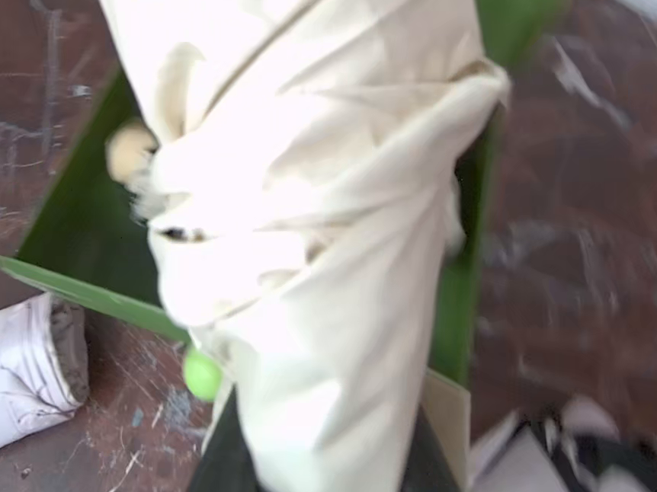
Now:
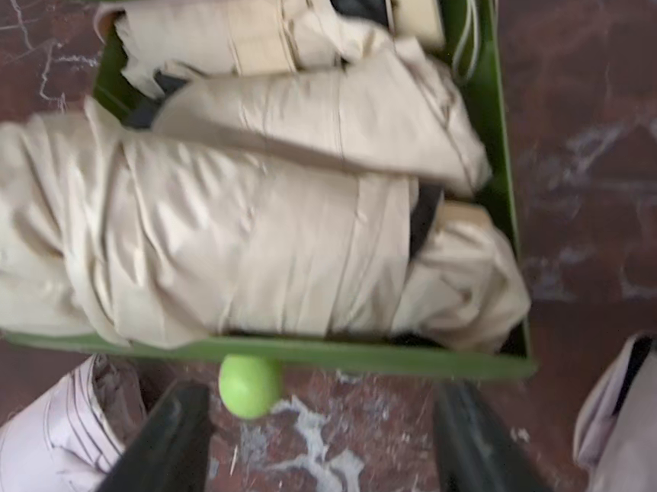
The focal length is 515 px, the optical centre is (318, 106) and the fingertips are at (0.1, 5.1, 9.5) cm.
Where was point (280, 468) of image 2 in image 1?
[197, 433]
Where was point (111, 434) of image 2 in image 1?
[58, 371]
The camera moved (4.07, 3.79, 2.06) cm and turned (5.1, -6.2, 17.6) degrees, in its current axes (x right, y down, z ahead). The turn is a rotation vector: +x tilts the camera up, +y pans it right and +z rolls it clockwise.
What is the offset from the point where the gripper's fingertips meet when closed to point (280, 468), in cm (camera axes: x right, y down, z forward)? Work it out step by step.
Same point in image 1: (197, 433)
Lens distortion: small, but non-square pixels can throw off triangulation
Depth ≈ 25.7 cm
Right of the camera ≈ -1.9 cm
Down from the camera ≈ 16.9 cm
Offset = (right, down, depth) − fingertips = (-1.9, 16.9, 25.7) − (0.1, 5.1, 9.5) = (-2.0, 11.8, 16.2) cm
Between the fingers? no
